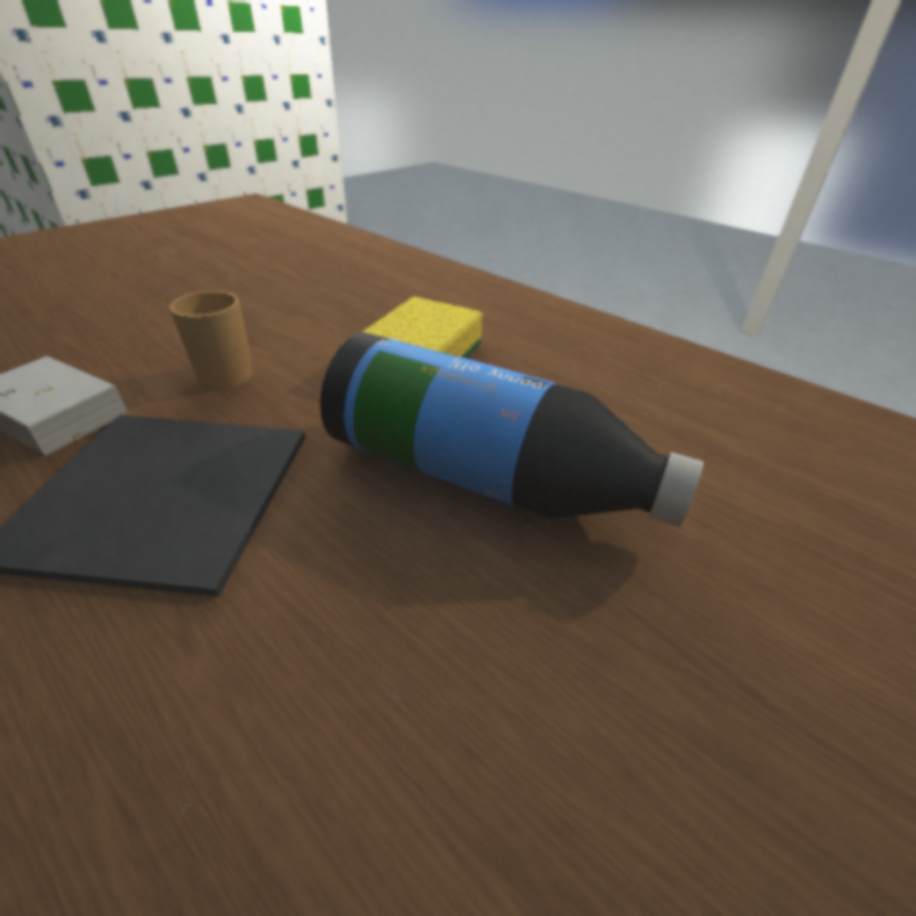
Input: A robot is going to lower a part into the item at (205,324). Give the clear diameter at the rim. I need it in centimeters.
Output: 3.5
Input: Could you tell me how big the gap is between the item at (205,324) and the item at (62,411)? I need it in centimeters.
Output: 4.4
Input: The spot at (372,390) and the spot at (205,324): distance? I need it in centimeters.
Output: 13.0
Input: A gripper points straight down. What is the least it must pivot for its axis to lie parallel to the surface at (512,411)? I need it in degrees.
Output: 60
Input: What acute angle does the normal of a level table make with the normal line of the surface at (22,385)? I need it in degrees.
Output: 0
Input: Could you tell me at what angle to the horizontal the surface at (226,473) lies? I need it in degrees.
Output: 0
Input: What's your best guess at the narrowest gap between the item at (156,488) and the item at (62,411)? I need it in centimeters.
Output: 0.5
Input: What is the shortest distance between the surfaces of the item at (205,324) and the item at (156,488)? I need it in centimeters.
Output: 4.1
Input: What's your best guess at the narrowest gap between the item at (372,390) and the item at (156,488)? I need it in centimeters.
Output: 2.2
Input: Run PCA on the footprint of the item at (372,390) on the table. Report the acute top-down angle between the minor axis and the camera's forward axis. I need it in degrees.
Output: 27
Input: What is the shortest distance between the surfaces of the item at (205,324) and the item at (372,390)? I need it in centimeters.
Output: 9.6
